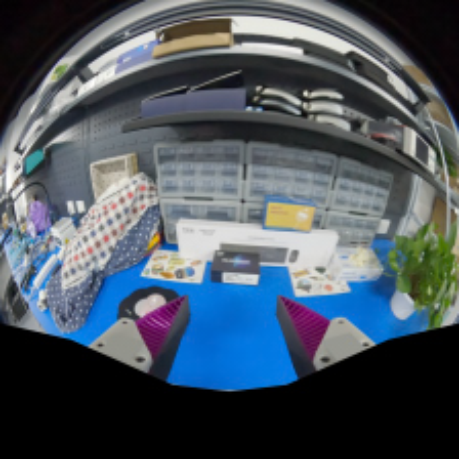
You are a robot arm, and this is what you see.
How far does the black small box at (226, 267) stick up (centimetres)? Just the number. 5.4
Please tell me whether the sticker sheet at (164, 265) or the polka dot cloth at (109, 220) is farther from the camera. sticker sheet
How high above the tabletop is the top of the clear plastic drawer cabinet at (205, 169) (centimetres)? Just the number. 37.5
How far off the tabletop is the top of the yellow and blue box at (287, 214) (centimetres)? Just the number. 23.6
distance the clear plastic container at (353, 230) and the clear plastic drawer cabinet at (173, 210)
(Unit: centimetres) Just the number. 68.4
